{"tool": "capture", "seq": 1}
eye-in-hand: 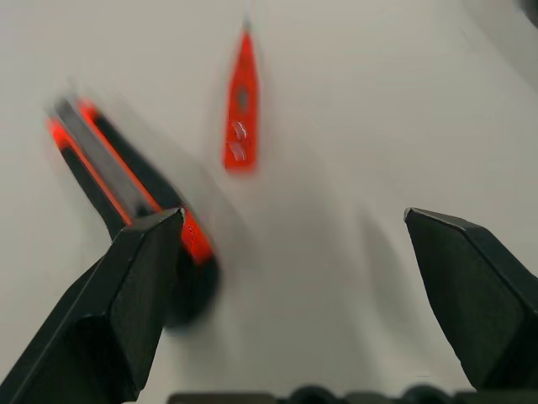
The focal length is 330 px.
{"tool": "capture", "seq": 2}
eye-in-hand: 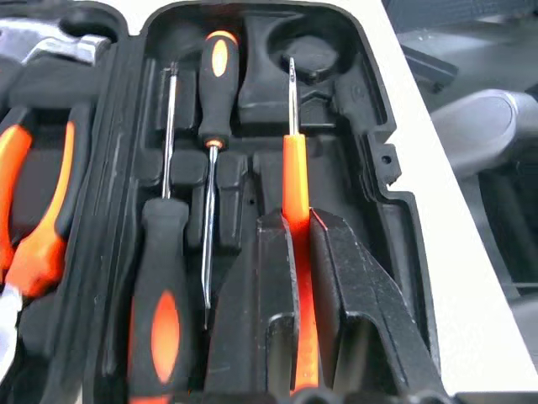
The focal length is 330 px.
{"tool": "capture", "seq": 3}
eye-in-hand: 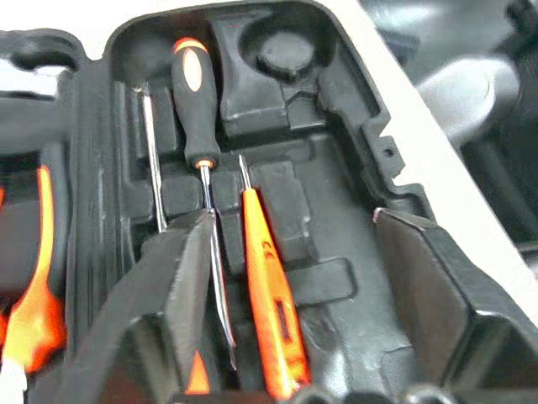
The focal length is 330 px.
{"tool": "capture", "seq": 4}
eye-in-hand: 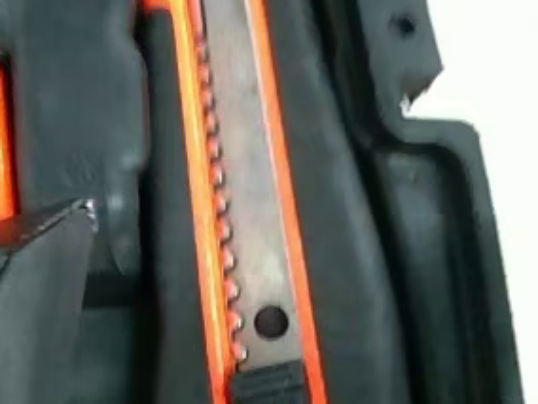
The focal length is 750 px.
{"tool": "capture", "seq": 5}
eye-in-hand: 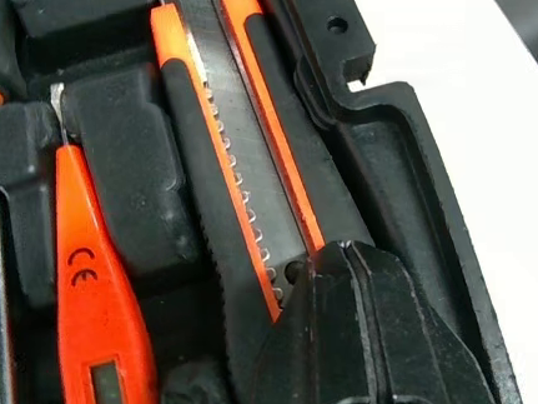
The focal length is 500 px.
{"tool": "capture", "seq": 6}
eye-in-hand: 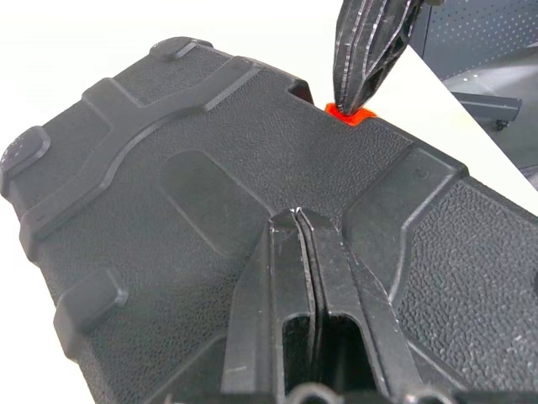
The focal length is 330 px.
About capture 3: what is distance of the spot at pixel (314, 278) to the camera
approximately 15.6 cm
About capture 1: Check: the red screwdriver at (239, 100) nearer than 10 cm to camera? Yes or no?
no
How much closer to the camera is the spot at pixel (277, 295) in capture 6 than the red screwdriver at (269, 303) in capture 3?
7.2 cm
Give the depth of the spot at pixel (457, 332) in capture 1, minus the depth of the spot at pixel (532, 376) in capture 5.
-2.1 cm
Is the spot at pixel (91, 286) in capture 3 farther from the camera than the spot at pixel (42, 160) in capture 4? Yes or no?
yes
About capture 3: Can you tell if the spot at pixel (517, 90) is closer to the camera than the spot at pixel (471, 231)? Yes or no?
no
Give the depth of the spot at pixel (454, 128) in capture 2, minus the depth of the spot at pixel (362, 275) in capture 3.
22.4 cm
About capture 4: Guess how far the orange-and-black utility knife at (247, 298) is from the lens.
approximately 11.2 cm
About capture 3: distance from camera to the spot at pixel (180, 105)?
approximately 17.5 cm
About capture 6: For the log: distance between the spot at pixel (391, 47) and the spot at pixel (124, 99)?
approximately 13.0 cm
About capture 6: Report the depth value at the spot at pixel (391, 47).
approximately 13.9 cm
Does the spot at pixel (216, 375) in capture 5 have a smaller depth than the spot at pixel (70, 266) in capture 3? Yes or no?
yes
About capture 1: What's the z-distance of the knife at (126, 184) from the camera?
approximately 15.8 cm
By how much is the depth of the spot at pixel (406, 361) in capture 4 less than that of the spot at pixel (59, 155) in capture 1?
6.1 cm
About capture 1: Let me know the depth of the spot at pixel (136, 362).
approximately 6.6 cm
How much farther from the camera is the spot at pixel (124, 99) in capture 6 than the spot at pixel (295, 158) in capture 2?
6.9 cm
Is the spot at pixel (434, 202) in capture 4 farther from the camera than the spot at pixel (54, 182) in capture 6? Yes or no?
no
